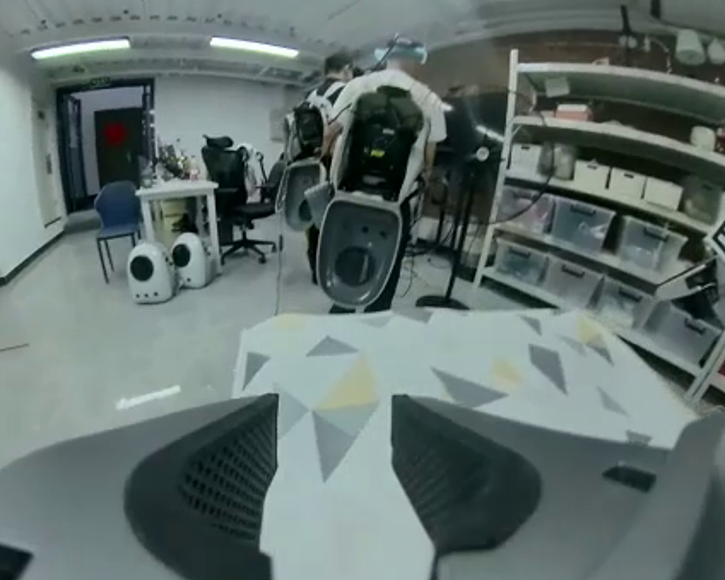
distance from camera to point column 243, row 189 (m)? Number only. 2.332
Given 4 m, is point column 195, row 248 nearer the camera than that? yes
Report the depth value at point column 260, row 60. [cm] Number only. 305.3
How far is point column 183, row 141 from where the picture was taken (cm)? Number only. 359.7
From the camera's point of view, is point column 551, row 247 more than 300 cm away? no
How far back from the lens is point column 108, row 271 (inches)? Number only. 69.1
